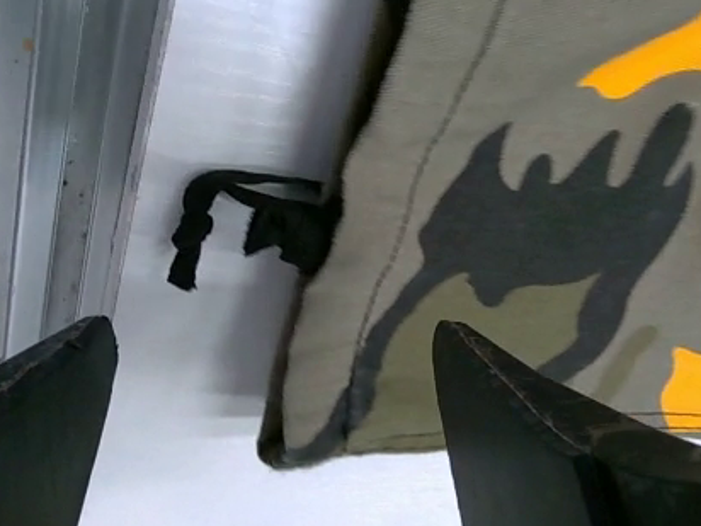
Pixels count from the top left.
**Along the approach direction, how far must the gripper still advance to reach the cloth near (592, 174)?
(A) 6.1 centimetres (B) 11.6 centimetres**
A

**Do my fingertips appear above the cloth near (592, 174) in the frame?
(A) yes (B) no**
B

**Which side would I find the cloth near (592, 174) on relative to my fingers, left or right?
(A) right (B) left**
A

